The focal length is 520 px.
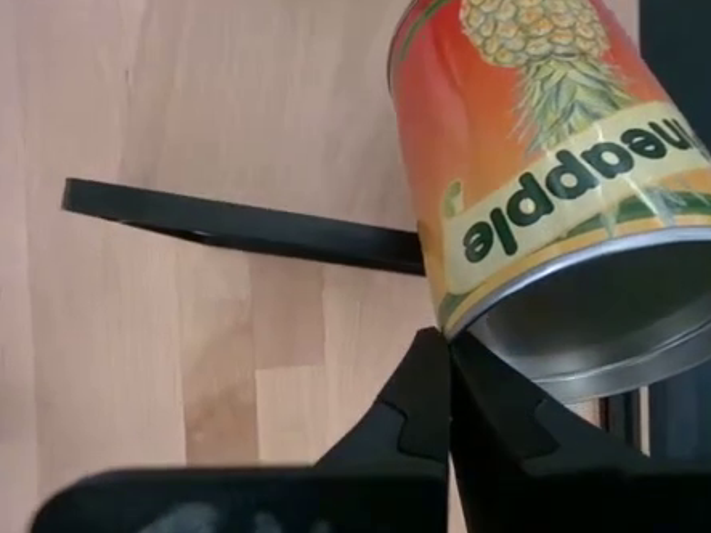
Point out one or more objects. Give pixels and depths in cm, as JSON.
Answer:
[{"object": "black frame bar", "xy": [238, 225], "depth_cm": 17.9}]

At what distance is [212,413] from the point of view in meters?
0.35

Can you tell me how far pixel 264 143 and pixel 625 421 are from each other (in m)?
0.32

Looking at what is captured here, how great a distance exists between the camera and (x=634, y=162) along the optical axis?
0.09 meters

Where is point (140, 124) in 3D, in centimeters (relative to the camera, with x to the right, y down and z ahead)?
(-14.0, -9.3, 35.3)

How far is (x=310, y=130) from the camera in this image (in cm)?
35.6

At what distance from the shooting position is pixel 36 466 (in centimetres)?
35.2

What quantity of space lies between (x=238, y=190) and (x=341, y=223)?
0.19 m

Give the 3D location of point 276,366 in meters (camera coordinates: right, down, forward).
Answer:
(-0.052, 0.068, 0.356)

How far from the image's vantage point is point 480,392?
0.07 m

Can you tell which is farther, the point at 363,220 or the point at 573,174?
the point at 363,220

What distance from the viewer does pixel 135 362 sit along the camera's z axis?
35.3cm

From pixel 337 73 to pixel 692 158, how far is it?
0.964 feet

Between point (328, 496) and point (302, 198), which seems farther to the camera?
point (302, 198)

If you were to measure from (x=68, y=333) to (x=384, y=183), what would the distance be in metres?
0.23

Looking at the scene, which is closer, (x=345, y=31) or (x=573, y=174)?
(x=573, y=174)

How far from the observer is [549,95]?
4.01 inches

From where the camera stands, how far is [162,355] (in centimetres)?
35.4
